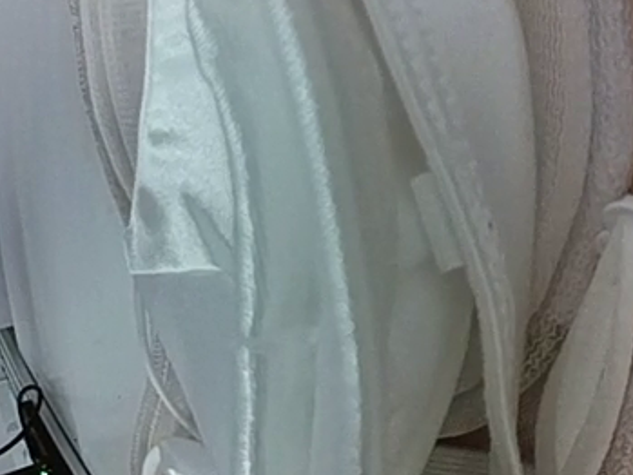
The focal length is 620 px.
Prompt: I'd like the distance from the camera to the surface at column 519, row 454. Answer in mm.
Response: Maybe 88 mm.

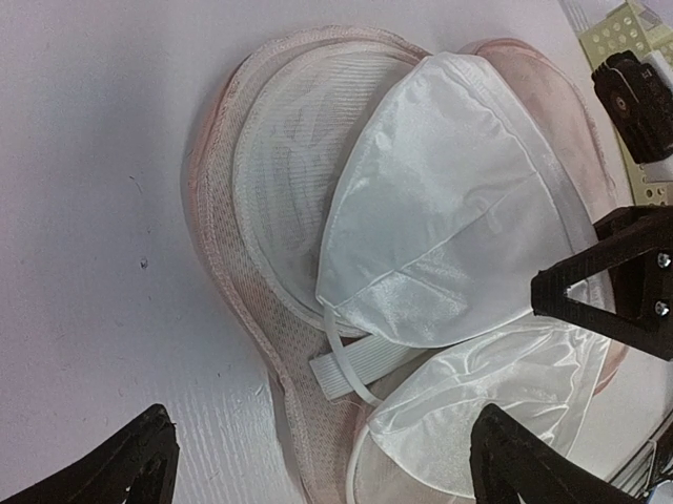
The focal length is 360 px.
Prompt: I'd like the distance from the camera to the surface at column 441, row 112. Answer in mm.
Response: Maybe 154 mm.

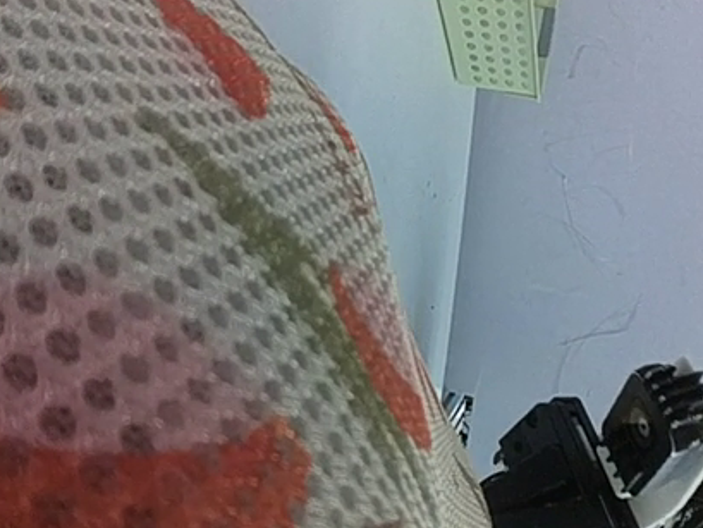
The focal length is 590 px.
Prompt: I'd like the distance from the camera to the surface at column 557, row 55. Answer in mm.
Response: Maybe 630 mm.

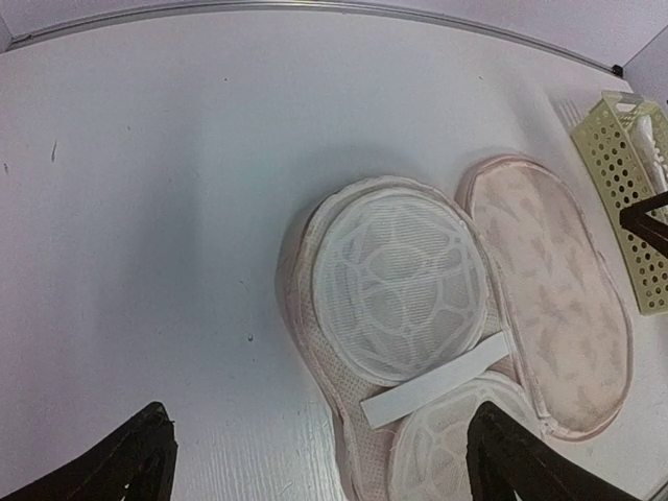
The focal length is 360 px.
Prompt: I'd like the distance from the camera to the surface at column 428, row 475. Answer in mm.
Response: Maybe 232 mm.

